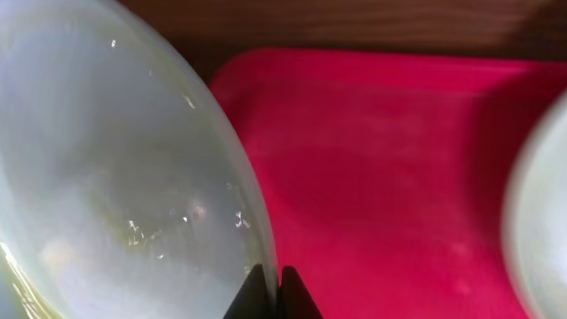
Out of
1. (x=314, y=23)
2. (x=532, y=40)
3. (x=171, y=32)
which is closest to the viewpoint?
(x=532, y=40)

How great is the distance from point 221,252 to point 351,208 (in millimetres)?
121

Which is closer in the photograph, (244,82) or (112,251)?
(112,251)

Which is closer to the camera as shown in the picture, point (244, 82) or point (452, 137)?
point (452, 137)

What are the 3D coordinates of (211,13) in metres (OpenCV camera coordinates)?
(-0.056, -0.114, 0.257)

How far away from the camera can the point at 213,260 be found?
0.116 meters

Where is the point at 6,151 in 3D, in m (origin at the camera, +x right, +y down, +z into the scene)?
(-0.112, -0.003, 0.130)

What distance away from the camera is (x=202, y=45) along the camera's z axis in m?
0.259

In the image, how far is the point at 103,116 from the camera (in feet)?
0.379

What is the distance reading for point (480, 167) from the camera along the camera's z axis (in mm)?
191

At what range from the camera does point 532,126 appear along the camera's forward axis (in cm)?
18.3

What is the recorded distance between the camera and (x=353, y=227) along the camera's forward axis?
8.45 inches

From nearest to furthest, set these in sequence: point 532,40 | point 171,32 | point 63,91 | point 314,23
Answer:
point 63,91
point 532,40
point 314,23
point 171,32

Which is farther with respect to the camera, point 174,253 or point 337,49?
point 337,49

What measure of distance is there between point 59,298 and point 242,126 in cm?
14.9

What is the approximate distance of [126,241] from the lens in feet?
0.410

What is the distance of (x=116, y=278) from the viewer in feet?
0.423

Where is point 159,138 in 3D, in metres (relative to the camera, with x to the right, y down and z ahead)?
(-0.042, -0.007, 0.111)

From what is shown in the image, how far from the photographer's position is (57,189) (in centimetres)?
12.8

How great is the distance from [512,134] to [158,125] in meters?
0.185

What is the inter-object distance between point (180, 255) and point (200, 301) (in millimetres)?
19

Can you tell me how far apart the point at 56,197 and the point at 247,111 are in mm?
138

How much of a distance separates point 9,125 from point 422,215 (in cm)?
21.1
